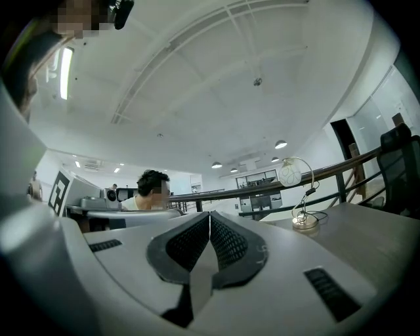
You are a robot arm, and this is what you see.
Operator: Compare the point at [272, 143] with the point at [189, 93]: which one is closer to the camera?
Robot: The point at [189, 93]
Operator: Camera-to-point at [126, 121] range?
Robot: Roughly 6.8 ft
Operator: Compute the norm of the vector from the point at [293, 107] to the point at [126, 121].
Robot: Roughly 15.4 ft
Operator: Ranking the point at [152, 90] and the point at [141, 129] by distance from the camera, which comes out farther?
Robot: The point at [141, 129]
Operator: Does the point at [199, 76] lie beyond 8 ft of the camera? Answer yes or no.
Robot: No
